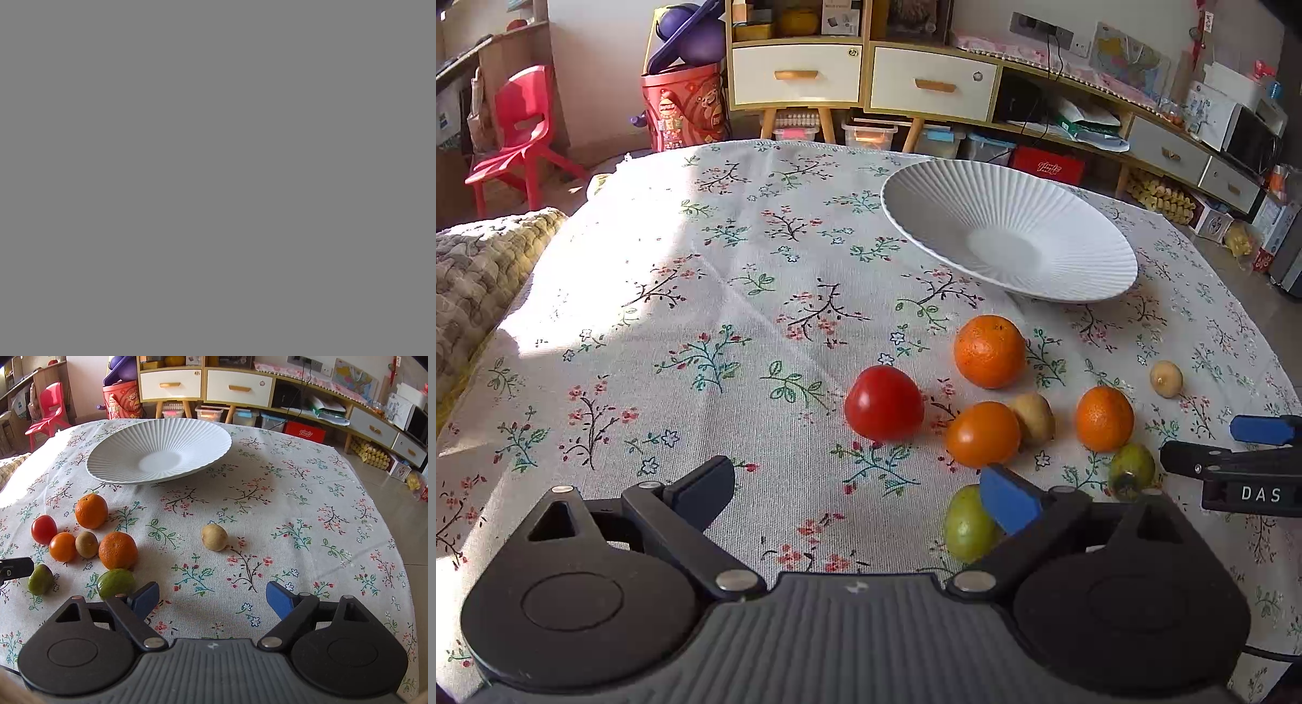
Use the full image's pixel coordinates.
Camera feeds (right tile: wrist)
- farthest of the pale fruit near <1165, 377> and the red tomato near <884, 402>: The pale fruit
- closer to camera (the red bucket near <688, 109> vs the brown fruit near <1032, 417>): The brown fruit
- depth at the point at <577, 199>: 101 centimetres
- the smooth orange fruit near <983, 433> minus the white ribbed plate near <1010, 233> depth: -14 centimetres
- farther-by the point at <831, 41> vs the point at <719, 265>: 55 centimetres
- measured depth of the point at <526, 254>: 28 centimetres
